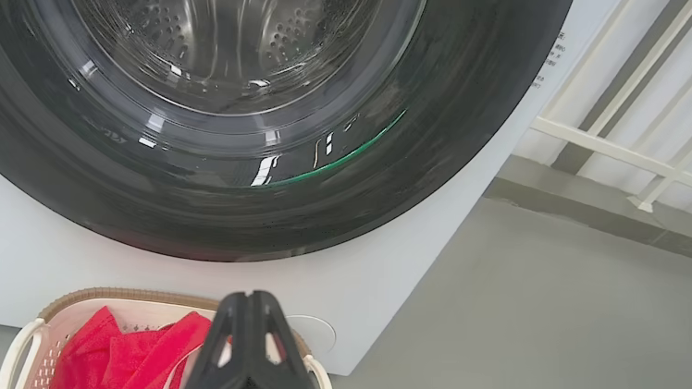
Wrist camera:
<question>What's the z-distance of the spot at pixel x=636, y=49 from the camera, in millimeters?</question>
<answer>1475 mm</answer>
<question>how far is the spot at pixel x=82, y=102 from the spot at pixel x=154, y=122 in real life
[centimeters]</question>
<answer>6.3 cm</answer>
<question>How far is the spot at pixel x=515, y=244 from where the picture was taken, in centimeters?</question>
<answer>119.9 cm</answer>
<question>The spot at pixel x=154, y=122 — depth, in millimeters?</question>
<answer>381 mm</answer>
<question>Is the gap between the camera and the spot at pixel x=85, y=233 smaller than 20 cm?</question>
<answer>no</answer>
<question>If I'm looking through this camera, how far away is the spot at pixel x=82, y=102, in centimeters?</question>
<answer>33.5 cm</answer>
